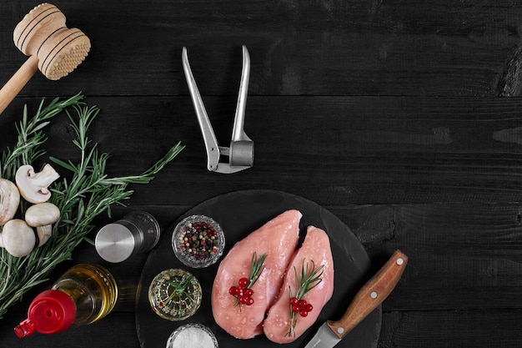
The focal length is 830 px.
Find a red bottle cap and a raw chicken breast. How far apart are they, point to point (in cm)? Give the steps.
Red bottle cap: pixel (47, 314), depth ≈ 91.1 cm
Raw chicken breast: pixel (267, 282), depth ≈ 101.6 cm
Offset in the image plane ≈ 24.2 cm
Depth offset = 101.6 - 91.1 = 10.5 cm
Straight-line distance = √(offset in the image plane² + depth offset²) = √(24.2² + 10.5²) = 26.4 cm
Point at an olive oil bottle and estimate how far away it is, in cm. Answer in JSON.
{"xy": [71, 301], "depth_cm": 93.5}
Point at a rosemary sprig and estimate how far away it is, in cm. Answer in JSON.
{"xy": [303, 287], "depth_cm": 99.0}
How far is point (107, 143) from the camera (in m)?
1.054
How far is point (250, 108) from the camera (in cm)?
105.1
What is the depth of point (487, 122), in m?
1.056
